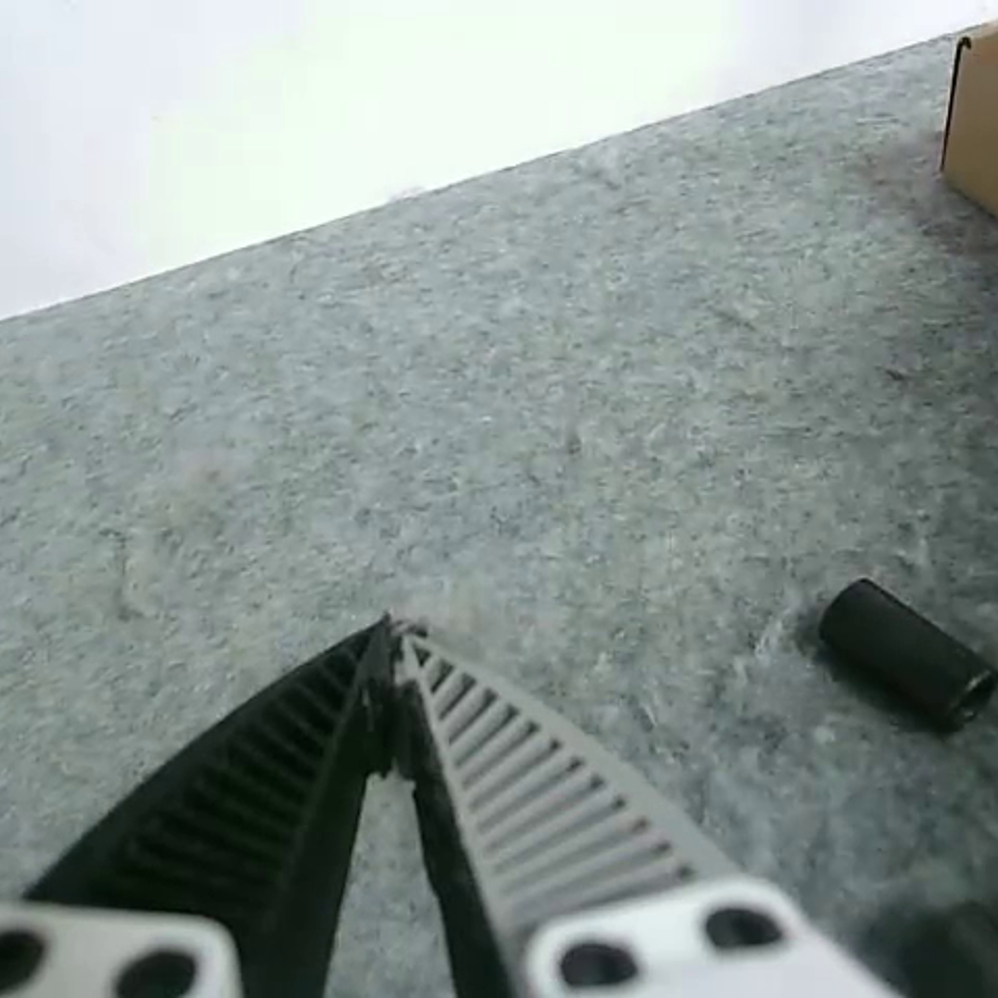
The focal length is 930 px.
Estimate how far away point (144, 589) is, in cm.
29.0
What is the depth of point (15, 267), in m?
0.433
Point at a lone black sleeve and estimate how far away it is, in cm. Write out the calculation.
Pixel: (907, 651)
Edge pixels: (880, 694), (930, 622)
Size in the image = √((930 - 880)² + (694 - 622)²) = 88 px
Physical size ≈ 1.9 cm
Depth = focal length · physical size / size in the image = 930 · 1.9 / 88 = 20.1 cm
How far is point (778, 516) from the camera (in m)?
0.250
